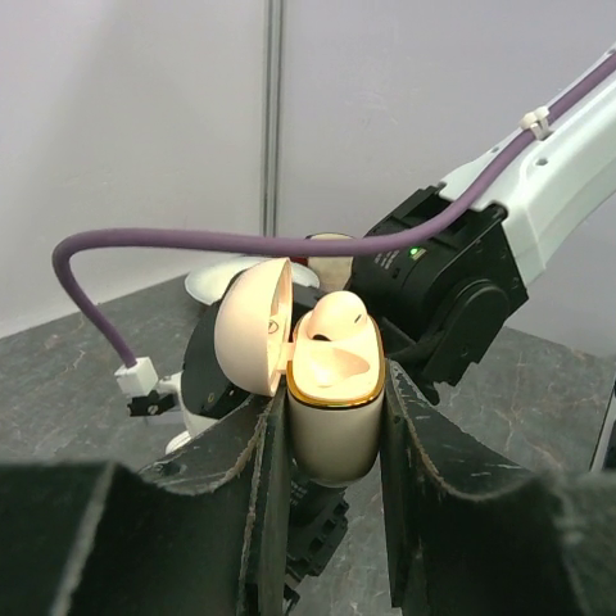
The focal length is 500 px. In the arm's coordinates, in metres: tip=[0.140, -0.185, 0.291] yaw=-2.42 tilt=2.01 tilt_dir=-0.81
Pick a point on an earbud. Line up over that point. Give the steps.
Earbud: pixel (339, 317)
Going straight down, the gripper lands at: (339, 373)
Offset right in the image ≈ -0.002 m
Offset up in the image ≈ -0.013 m (measured parallel to the ground, though from here the point appears above the landing spot)
Image right, in the arm's axes = (cos(yaw), sin(yaw)) = (cos(-2.42), sin(-2.42)) = (-0.751, -0.661)
Image up, in the arm's axes = (-sin(yaw), cos(yaw)) = (0.661, -0.751)
Move = offset right × image right + offset up × image up = -0.002 × (-0.751, -0.661) + (-0.013) × (0.661, -0.751) = (-0.007, 0.011) m
Goal = tip + move = (0.140, -0.185) + (-0.007, 0.011) = (0.133, -0.174) m
Distance to move = √((-0.007)² + 0.011²) = 0.013 m
Lined up already (within 0.02 m)? 0.013 < 0.02, so yes
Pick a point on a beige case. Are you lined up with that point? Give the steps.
Beige case: pixel (333, 377)
Going straight down, the gripper lands at: (339, 373)
Offset right in the image ≈ -0.002 m
Offset up in the image ≈ -0.031 m
Image right, in the arm's axes = (cos(yaw), sin(yaw)) = (cos(-2.42), sin(-2.42)) = (-0.751, -0.661)
Image up, in the arm's axes = (-sin(yaw), cos(yaw)) = (0.661, -0.751)
Move = offset right × image right + offset up × image up = -0.002 × (-0.751, -0.661) + (-0.031) × (0.661, -0.751) = (-0.019, 0.025) m
Goal = tip + move = (0.140, -0.185) + (-0.019, 0.025) = (0.121, -0.160) m
Distance to move = √((-0.019)² + 0.025²) = 0.031 m
Lined up (within 0.02 m)? 0.031 ≥ 0.02, so no
